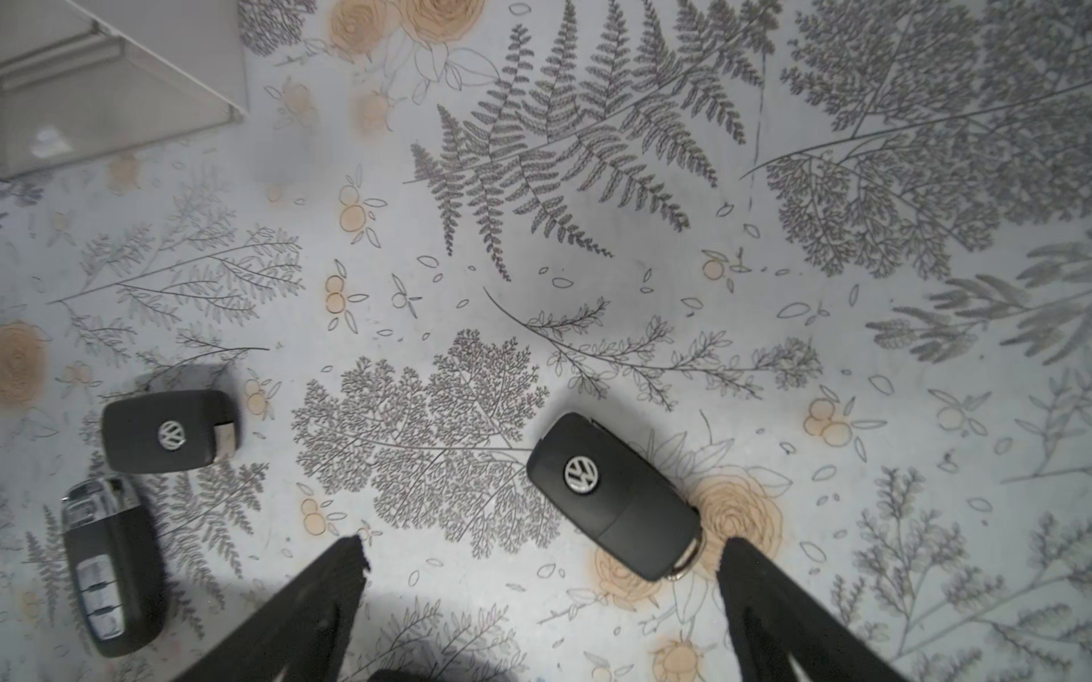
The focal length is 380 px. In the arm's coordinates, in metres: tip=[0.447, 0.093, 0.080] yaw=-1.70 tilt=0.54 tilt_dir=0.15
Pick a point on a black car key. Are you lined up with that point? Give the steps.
Black car key: at (620, 500)
Where the gripper would land: (563, 495)
Error right in the picture ≈ 0.020 m
Error up in the picture ≈ 0.000 m
Picture right, in the arm's axes = (cos(yaw), sin(yaw)) = (cos(-1.70), sin(-1.70)) = (-0.129, -0.992)
Picture up, in the arm's axes = (-sin(yaw), cos(yaw)) = (0.992, -0.129)
Move = error right × picture right + error up × picture up = 0.020 × (-0.129, -0.992) + 0.000 × (0.992, -0.129) = (-0.003, -0.020) m
Goal = tip + move = (0.447, 0.093) + (-0.003, -0.020) = (0.444, 0.073) m
Length of the move = √((-0.003)² + (-0.020)²) = 0.02022 m
Lined up (within 0.02 m)? 0.02022 ≥ 0.02, so no
